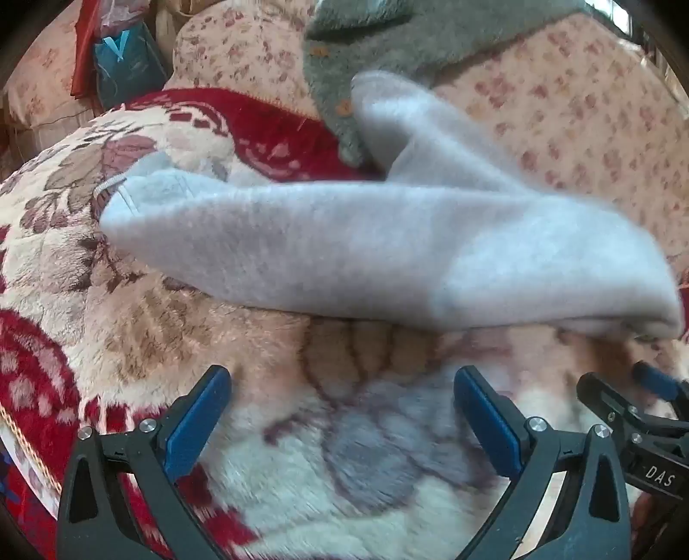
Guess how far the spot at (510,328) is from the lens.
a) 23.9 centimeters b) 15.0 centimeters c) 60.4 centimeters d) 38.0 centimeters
b)
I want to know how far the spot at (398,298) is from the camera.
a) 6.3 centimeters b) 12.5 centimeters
b)
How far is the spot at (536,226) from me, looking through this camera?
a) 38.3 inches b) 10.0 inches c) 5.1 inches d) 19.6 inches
c)
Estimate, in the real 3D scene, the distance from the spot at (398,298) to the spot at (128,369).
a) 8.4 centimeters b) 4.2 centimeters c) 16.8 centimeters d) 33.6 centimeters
c)
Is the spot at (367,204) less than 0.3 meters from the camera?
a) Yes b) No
a)
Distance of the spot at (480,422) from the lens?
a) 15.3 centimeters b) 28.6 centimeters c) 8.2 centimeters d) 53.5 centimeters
c)
